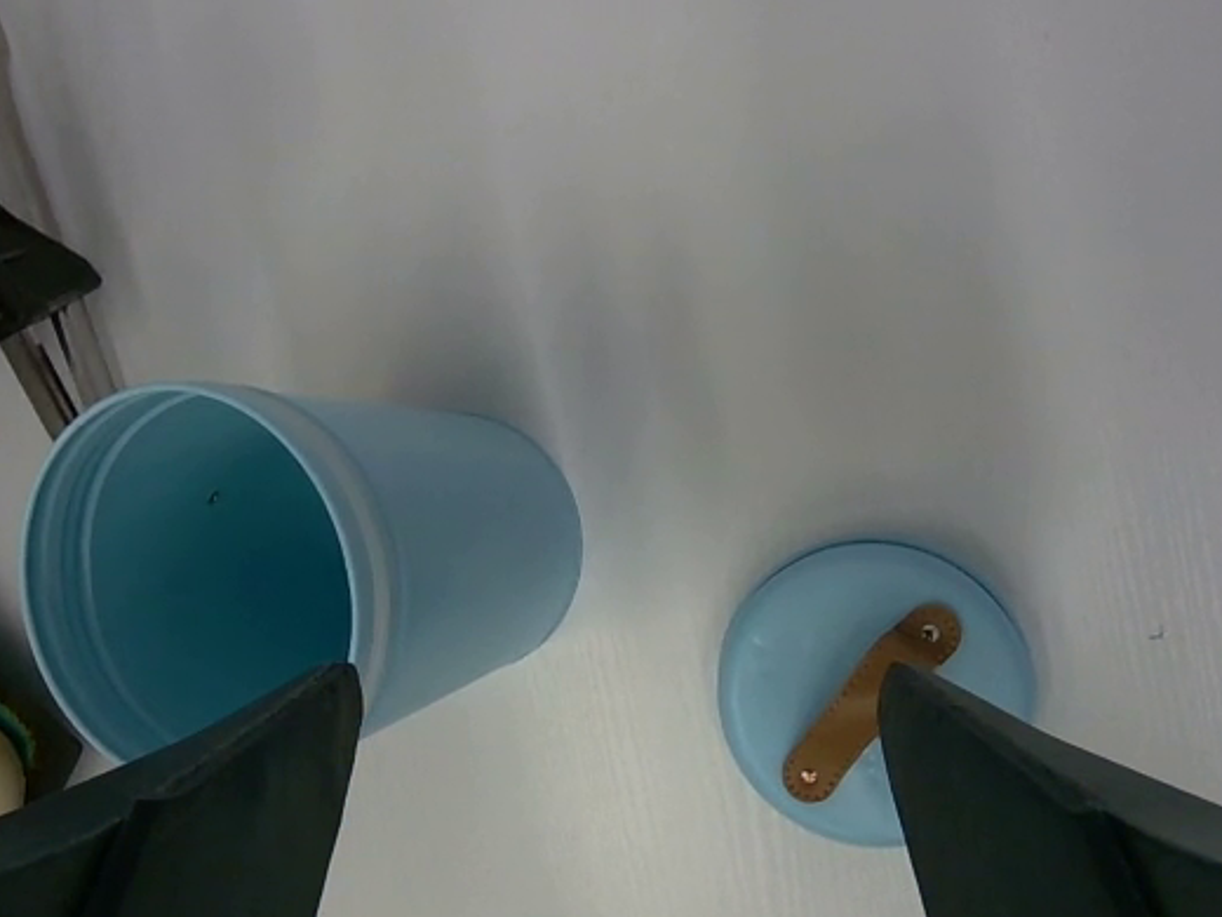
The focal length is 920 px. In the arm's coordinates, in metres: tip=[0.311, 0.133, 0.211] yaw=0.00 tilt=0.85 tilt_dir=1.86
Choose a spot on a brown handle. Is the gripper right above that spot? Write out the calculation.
Brown handle: at (924, 640)
Going straight down, the gripper lands at: (783, 589)
Error right in the image ≈ 0.047 m
Error up in the image ≈ -0.016 m
Image right, in the arm's axes = (cos(yaw), sin(yaw)) = (cos(0.00), sin(0.00)) = (1.000, 0.000)
Image up, in the arm's axes = (-sin(yaw), cos(yaw)) = (0.000, 1.000)
Move = error right × image right + error up × image up = 0.047 × (1.000, 0.000) + (-0.016) × (0.000, 1.000) = (0.047, -0.016) m
New position = tip + move = (0.311, 0.133) + (0.047, -0.016) = (0.358, 0.117) m
Distance to move = √(0.047² + (-0.016)²) = 0.050 m
Lined up (within 0.02 m)? 0.050 ≥ 0.02, so no
